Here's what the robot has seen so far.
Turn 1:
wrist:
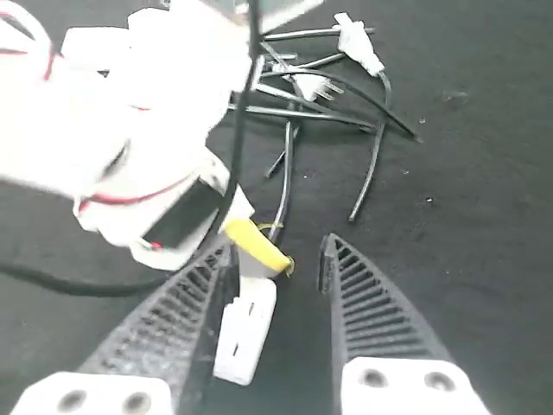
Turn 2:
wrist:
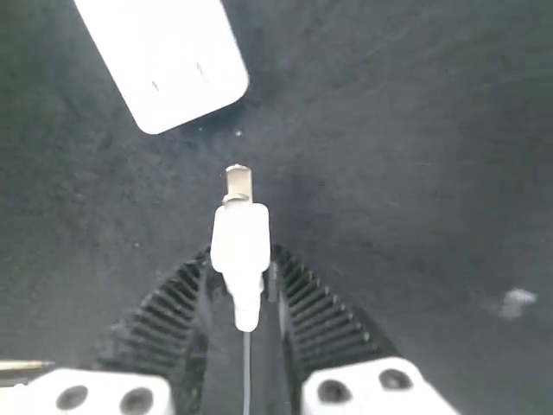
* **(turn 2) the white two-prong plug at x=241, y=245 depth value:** 10.6 cm
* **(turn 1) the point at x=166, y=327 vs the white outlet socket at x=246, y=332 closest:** The point at x=166, y=327
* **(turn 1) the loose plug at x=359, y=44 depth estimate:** 28.7 cm
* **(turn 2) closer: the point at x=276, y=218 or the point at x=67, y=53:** The point at x=67, y=53
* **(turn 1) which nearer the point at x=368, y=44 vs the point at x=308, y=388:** The point at x=308, y=388
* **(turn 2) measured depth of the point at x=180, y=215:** 13.3 cm
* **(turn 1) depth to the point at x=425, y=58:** 29.3 cm
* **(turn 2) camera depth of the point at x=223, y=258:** 10.7 cm
